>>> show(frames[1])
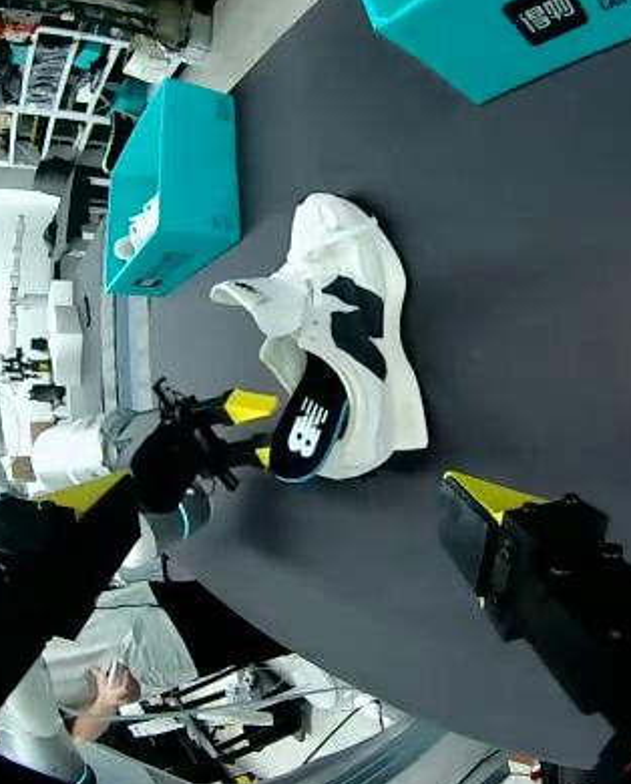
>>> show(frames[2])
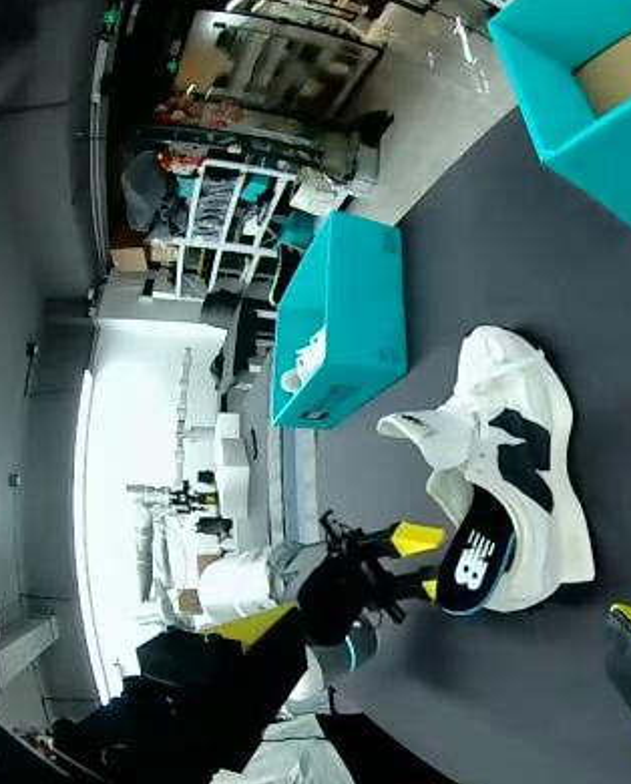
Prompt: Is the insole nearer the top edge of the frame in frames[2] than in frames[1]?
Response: No.

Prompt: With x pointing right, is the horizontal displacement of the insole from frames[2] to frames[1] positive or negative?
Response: Negative.

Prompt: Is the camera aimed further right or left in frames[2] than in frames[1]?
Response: Left.

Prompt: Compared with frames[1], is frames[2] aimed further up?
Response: Yes.

